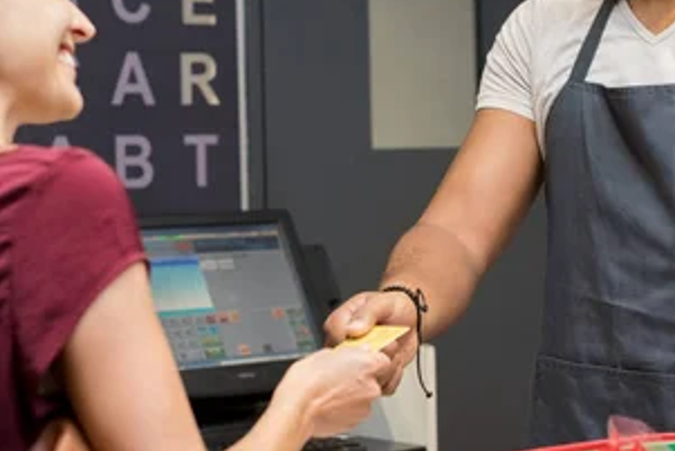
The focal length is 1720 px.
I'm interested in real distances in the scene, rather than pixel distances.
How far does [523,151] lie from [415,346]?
0.51 metres

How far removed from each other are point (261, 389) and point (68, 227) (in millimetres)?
1845

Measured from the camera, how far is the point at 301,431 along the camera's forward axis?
1592 mm

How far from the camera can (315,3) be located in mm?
3777

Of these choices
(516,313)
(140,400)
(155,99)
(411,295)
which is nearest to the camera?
(140,400)

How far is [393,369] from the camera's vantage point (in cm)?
182

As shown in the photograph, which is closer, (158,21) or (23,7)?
(23,7)

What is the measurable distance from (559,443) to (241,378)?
1027 millimetres

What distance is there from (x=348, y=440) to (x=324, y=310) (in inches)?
11.4

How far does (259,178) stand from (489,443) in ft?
3.11

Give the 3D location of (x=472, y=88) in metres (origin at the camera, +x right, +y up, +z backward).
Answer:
(0.33, 0.33, -4.15)

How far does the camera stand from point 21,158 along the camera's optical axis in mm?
1397

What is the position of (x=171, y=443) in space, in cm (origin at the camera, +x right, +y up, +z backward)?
(-14, -18, -142)

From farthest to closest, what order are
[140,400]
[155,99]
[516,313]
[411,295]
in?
[516,313]
[155,99]
[411,295]
[140,400]

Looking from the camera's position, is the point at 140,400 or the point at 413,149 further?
the point at 413,149

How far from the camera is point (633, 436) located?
1.46 meters

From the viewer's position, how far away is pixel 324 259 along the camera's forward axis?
11.3 ft

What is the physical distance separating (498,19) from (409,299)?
211 centimetres

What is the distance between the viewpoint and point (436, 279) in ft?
7.47

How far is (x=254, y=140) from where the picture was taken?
3672 millimetres

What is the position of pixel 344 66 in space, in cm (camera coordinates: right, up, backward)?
(1, 36, -383)

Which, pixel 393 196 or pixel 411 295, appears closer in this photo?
pixel 411 295

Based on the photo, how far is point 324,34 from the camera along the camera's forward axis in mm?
3793
